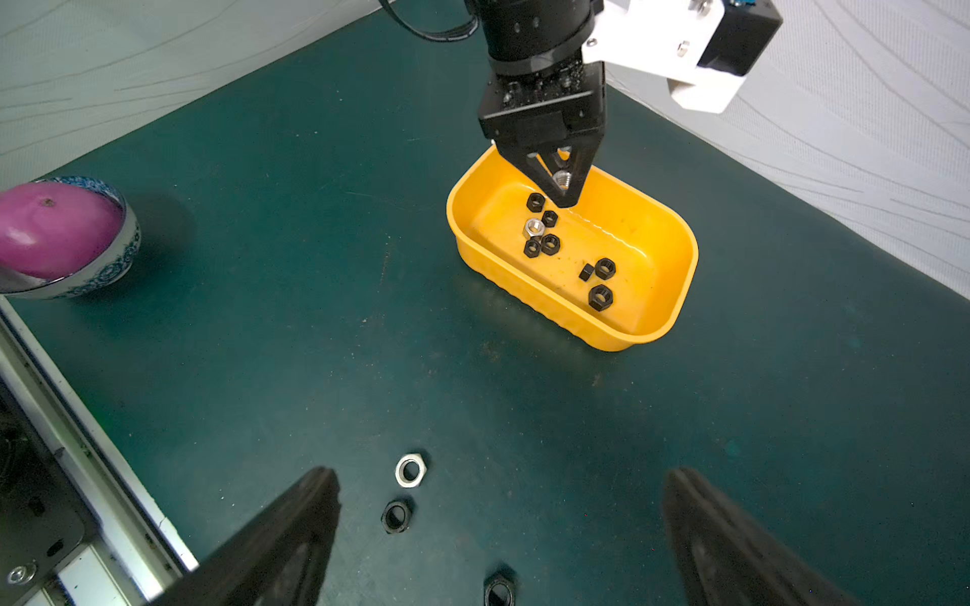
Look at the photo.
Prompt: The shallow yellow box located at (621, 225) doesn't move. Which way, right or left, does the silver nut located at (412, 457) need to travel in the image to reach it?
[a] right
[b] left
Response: [a] right

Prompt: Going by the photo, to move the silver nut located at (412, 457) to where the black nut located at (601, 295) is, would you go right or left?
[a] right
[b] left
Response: [a] right

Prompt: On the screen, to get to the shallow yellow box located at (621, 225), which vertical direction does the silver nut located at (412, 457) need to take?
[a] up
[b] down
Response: [a] up

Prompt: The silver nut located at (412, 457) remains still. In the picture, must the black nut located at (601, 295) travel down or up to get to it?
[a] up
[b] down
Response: [b] down

